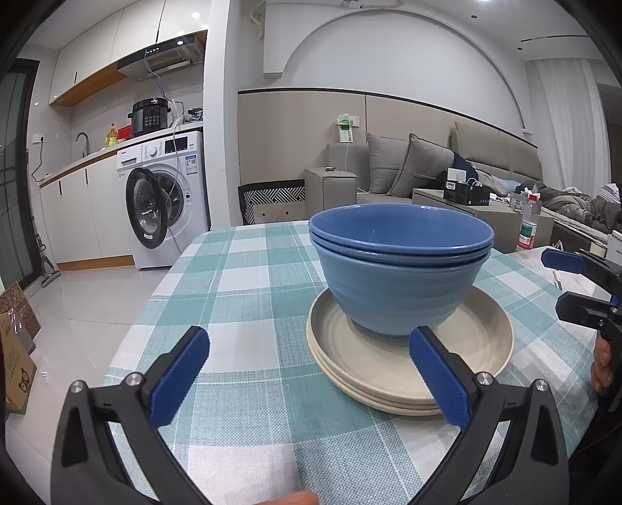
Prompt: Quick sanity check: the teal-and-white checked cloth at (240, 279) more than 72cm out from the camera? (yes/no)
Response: No

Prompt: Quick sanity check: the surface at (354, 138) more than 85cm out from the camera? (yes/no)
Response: Yes

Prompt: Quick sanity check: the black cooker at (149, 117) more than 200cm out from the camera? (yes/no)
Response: No

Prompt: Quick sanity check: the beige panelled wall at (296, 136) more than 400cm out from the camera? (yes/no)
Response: No

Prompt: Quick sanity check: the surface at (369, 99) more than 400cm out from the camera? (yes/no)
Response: No

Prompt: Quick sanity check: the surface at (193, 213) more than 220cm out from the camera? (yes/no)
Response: No

